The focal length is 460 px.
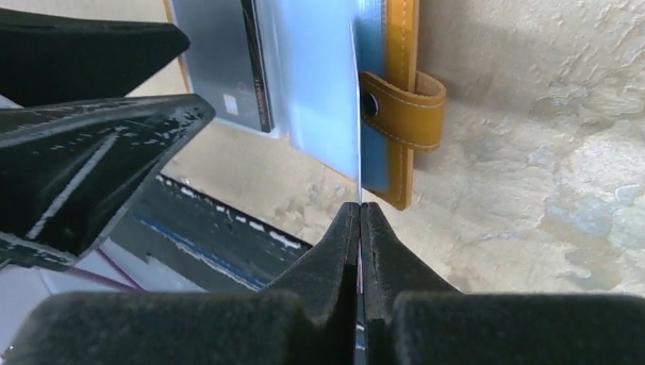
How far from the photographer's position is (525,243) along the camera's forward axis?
191 mm

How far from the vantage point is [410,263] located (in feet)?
0.306

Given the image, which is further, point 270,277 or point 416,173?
point 270,277

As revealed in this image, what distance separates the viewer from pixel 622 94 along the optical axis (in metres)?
0.137

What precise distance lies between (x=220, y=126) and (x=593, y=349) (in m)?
0.272

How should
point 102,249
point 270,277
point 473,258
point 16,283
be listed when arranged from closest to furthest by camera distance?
point 473,258 → point 270,277 → point 102,249 → point 16,283

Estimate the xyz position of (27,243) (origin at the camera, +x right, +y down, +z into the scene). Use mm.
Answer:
(-106, 22, 177)

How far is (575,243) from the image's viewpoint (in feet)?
0.575

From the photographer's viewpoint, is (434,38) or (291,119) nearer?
(434,38)

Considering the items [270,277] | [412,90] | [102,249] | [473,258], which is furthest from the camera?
[102,249]

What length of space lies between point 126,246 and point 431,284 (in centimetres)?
46.8

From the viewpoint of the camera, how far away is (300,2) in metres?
0.179

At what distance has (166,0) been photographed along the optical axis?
239 mm

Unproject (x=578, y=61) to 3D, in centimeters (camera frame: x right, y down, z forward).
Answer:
(8.3, -3.9, 14.0)

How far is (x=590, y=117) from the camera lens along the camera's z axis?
0.482 ft

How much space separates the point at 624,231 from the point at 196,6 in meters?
0.207

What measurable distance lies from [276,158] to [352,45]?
11.9 cm

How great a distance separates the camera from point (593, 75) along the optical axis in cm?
13.9

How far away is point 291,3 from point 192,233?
9.87 inches

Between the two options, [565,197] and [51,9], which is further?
[51,9]

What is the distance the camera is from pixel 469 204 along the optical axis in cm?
19.9

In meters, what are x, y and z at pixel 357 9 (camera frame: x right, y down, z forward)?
(0.012, -0.060, 0.158)

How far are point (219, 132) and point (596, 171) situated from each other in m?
0.212
